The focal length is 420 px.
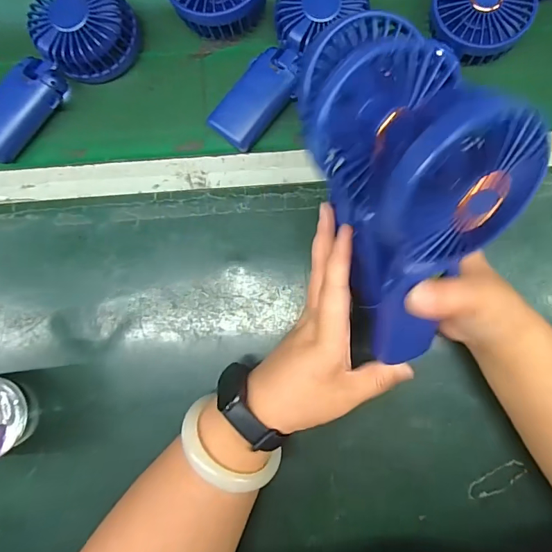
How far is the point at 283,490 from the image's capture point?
0.360 metres

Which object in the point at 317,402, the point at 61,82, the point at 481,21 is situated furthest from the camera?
the point at 61,82

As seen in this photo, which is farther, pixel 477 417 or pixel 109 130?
pixel 109 130

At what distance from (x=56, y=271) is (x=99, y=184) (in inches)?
3.29

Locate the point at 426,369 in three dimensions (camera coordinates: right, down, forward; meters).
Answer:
(0.128, 0.077, 0.348)

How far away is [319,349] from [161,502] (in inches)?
5.82

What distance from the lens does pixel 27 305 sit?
0.383m

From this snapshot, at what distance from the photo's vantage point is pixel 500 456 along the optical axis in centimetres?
33.9

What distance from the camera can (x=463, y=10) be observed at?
1.065 feet

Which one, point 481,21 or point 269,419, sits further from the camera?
point 481,21

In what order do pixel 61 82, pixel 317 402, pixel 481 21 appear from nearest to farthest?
1. pixel 317 402
2. pixel 481 21
3. pixel 61 82

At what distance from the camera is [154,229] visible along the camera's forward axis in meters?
0.373

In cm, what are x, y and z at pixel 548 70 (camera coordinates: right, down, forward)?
(26.6, -20.0, 36.0)

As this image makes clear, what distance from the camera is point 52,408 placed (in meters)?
0.377

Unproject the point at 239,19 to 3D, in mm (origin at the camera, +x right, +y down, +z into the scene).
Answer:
(-32, -229, 354)

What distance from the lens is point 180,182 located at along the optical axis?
1.240ft

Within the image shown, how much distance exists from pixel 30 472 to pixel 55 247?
0.181m

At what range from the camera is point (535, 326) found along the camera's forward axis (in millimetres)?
274

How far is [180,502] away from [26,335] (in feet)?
0.632

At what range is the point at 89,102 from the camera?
400mm

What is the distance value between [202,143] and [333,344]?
0.226 meters

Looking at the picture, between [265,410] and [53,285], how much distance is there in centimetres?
22.2
